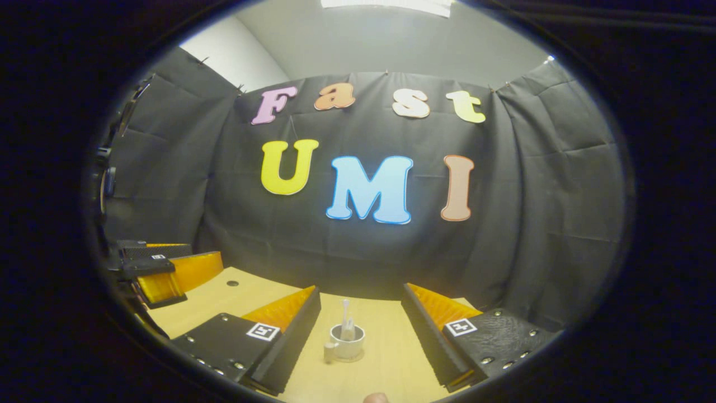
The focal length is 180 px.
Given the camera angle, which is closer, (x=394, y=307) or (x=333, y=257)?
(x=394, y=307)

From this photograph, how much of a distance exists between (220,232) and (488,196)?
1474 millimetres

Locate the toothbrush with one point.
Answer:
[345,321]

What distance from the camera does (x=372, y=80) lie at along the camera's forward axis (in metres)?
0.836

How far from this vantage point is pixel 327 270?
765 millimetres

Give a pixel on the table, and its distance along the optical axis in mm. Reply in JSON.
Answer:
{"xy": [386, 341], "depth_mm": 390}

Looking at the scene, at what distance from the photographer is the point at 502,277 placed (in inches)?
23.58

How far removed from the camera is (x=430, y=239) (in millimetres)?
715

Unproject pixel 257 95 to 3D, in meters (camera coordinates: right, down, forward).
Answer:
(-0.751, -0.925, 0.923)

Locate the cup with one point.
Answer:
(347, 346)

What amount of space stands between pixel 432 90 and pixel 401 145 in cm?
49.8

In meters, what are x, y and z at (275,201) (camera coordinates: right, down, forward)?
(-0.415, -0.024, 0.826)

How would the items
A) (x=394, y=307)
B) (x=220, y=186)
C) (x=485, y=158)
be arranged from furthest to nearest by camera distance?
(x=220, y=186) > (x=485, y=158) > (x=394, y=307)

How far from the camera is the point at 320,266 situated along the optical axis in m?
0.771

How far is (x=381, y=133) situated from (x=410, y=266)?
2.323 feet

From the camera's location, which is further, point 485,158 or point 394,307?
point 485,158

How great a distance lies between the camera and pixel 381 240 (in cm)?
74.3

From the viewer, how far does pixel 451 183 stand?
0.722 m

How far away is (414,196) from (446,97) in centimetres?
72.0

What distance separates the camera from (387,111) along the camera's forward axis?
2.642ft
